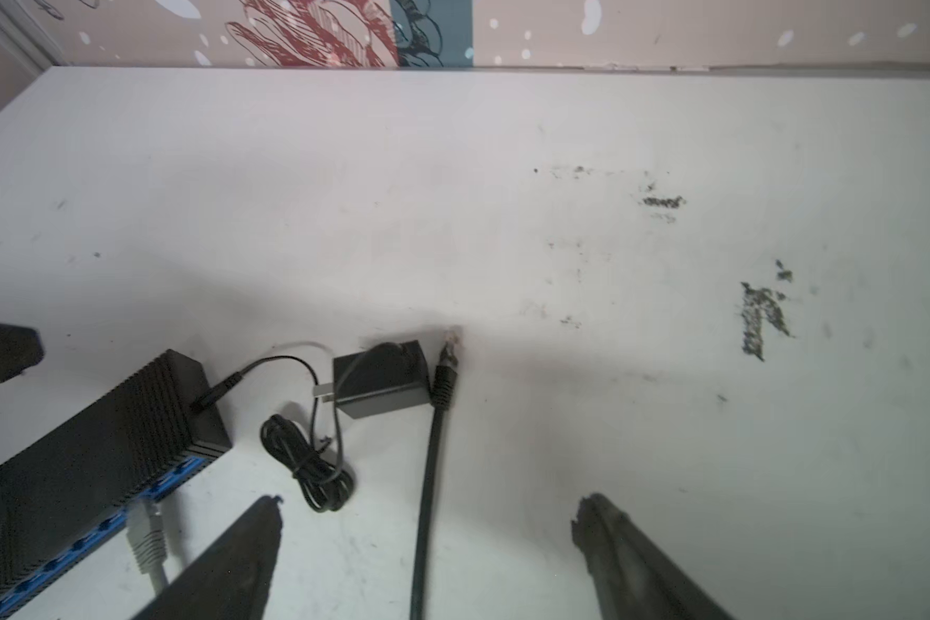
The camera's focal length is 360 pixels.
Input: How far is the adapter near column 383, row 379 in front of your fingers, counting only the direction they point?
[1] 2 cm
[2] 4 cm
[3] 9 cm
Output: 3
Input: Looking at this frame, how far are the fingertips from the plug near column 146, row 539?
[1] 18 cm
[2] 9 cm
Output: 1
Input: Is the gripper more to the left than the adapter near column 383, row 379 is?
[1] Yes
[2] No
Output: 2
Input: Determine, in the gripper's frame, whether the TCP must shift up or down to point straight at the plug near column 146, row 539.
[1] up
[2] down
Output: 2
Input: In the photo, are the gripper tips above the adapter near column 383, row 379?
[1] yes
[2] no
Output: 2
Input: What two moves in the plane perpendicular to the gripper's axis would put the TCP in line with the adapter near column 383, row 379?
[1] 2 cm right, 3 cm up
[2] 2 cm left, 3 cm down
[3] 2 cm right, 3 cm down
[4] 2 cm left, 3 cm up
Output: 2
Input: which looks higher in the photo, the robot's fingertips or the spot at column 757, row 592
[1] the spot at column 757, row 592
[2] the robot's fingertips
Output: 2
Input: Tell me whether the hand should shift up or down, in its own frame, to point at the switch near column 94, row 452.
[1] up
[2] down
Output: 2
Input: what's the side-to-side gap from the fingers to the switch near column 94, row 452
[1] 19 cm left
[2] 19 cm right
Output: 1
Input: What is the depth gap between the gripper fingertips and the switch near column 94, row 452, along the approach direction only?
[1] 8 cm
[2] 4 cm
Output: 1
